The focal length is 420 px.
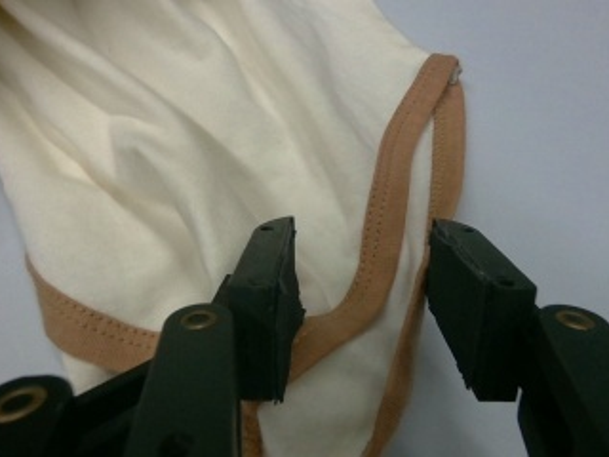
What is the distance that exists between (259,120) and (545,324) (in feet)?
0.383

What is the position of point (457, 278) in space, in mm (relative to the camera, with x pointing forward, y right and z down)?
(80, 30, 10)

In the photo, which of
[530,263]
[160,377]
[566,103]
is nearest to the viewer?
[160,377]

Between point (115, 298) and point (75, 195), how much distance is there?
0.135 feet

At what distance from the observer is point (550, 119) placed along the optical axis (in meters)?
0.148

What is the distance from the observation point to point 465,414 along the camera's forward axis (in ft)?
0.367

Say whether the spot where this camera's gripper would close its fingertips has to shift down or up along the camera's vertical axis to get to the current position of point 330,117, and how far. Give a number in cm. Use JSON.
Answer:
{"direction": "up", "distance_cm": 4.6}

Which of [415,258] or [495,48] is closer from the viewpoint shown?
[415,258]

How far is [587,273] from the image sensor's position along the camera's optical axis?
0.125 metres

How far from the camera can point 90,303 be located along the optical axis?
0.383ft

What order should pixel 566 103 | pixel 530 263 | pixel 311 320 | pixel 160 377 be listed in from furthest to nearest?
pixel 566 103
pixel 530 263
pixel 311 320
pixel 160 377

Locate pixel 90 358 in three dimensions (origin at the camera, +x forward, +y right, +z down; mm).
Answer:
(107, -54, 33)

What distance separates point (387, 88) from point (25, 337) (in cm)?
14.5

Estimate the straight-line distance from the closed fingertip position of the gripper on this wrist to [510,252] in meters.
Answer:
0.054

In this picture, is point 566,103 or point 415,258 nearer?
point 415,258

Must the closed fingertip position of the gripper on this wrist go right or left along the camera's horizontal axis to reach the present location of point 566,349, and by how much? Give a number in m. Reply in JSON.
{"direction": "right", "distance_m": 0.023}

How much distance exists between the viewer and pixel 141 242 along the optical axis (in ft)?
0.430

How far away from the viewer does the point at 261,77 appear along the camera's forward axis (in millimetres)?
163

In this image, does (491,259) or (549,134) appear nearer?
(491,259)

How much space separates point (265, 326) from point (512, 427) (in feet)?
0.273

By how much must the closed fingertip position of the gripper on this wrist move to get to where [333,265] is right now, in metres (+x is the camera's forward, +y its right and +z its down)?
(0.003, -0.007, 0.004)

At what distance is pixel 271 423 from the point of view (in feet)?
0.308

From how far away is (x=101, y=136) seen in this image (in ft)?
0.488

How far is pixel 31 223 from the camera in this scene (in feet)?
0.425

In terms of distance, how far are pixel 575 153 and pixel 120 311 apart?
158 millimetres

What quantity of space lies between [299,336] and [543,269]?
82 millimetres

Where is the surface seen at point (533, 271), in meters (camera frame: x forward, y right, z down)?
(0.126, 0.073, 0.014)
